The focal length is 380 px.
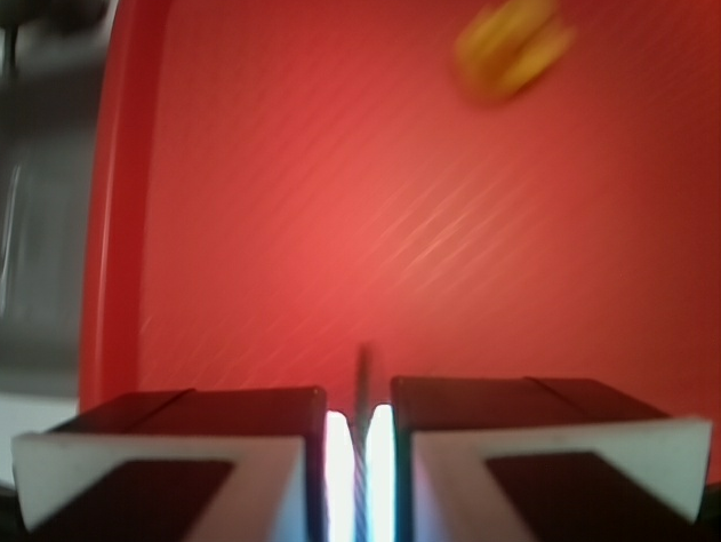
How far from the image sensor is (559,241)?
0.545 feet

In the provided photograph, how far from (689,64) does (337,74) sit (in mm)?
177

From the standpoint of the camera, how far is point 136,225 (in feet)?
0.574

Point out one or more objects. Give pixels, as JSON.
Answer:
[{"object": "keys", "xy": [365, 380]}]

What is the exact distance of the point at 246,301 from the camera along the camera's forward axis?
0.173 m

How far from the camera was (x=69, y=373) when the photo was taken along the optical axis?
0.602 feet

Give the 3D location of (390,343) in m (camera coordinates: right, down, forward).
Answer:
(0.013, 0.032, 0.166)

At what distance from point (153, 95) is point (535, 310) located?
21.4 centimetres

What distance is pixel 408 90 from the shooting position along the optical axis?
0.591 ft

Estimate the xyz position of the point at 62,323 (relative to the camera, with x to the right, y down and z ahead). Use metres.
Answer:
(-0.161, 0.028, 0.188)

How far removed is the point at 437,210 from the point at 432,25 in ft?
0.311

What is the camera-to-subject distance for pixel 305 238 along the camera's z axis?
0.575 feet

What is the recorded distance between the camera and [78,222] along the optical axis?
0.637ft

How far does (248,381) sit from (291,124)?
0.408 feet

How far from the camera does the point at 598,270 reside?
16.3 centimetres
